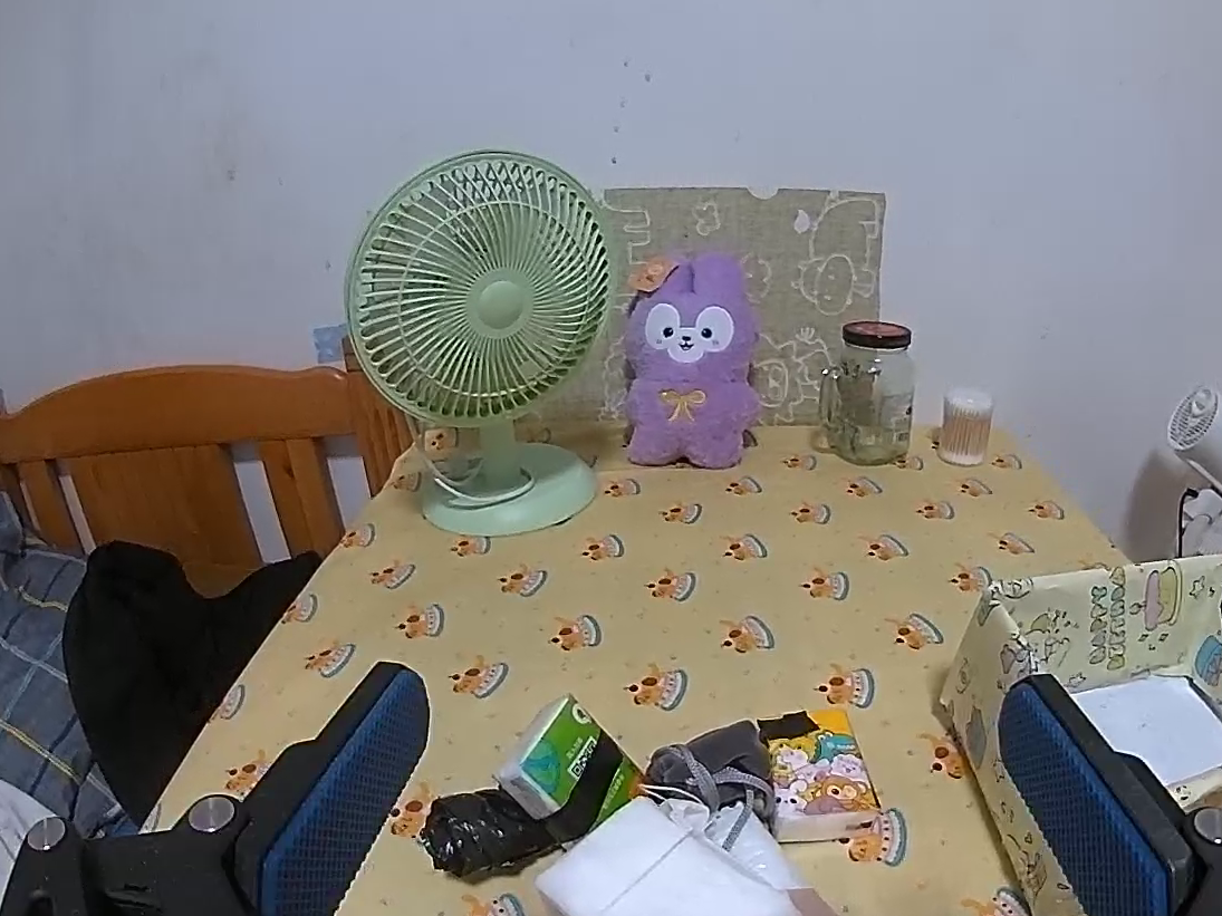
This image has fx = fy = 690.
### If your eyes travel up the frame, which of the purple plush rabbit or the green tissue pack near x=561, y=753 is the final one they meet?
The purple plush rabbit

### If the cartoon tissue pack near x=827, y=775 were shoved straight away from the green desk fan, which way would it slide in the camera's view, left or right?
Right

### With one ping from a sonar on the camera, would it pick up the echo off the green tissue pack near x=561, y=753 after the one off the purple plush rabbit?
No

### Compared with the purple plush rabbit, does the green tissue pack near x=561, y=753 have more room between it and the photo's top edge?
Yes

### Suppose a coordinate system puts the green desk fan at a higher x than the cartoon tissue pack near x=827, y=775. Toward which image side, left or right, does x increase?
Left

